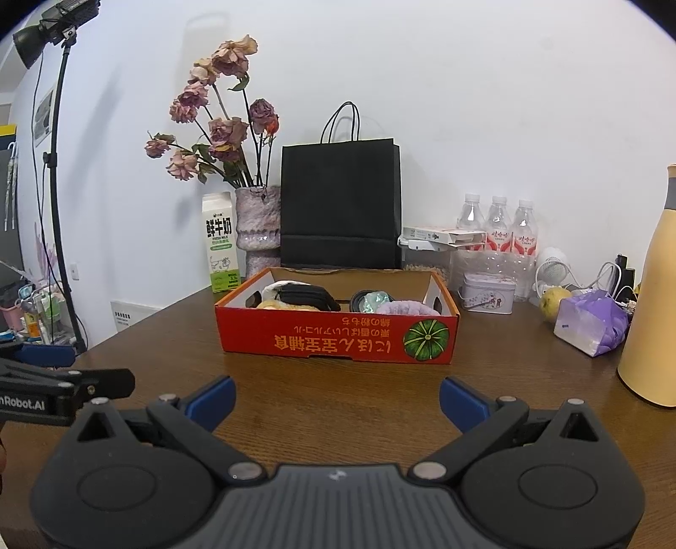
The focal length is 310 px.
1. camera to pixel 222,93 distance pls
0.702m.
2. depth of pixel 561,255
0.543m.
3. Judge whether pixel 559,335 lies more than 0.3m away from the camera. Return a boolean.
True
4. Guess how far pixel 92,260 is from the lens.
1.127m.
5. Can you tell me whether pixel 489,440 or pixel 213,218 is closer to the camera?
Pixel 489,440.
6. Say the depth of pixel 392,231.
0.594m.
